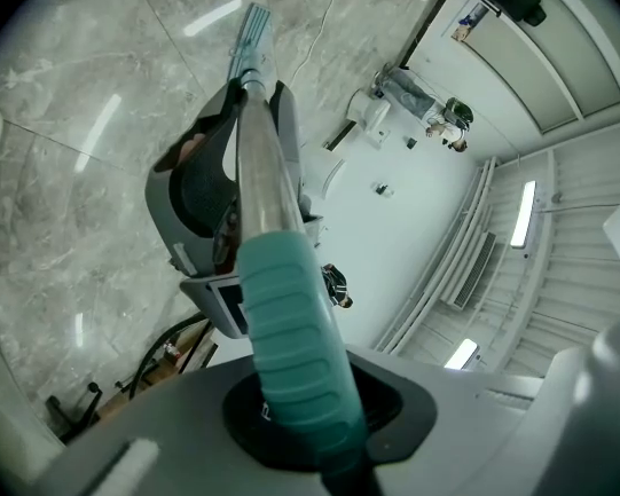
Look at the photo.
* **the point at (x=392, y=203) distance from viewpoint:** 2.44 metres
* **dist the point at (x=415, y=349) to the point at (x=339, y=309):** 1.30 metres
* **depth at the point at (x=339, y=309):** 2.50 metres
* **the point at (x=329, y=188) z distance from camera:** 1.82 metres
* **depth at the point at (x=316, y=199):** 2.42 metres
